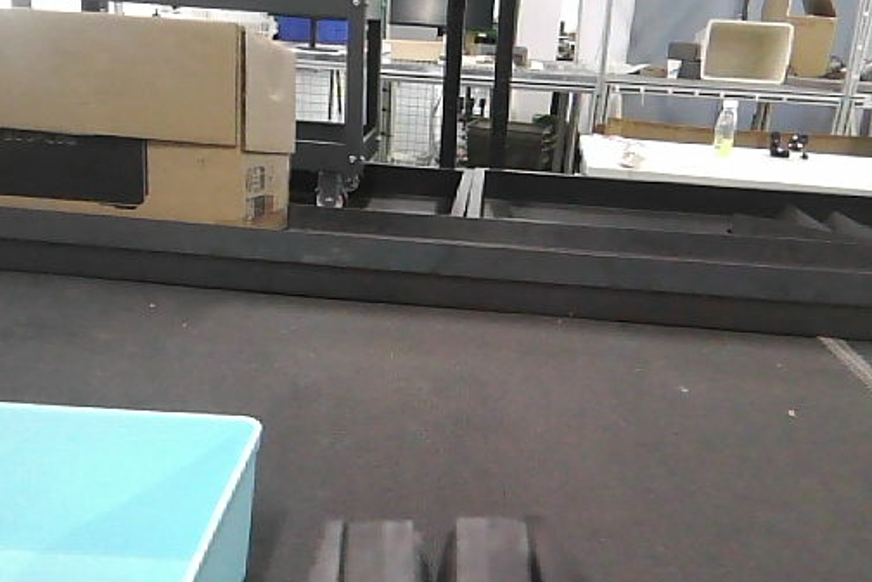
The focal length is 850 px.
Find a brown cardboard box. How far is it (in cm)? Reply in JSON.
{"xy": [192, 96], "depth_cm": 95.6}
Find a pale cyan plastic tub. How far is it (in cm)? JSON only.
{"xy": [61, 546], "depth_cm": 53.1}
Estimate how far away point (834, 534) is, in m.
0.605
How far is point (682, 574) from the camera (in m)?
0.554
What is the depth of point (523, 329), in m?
0.937
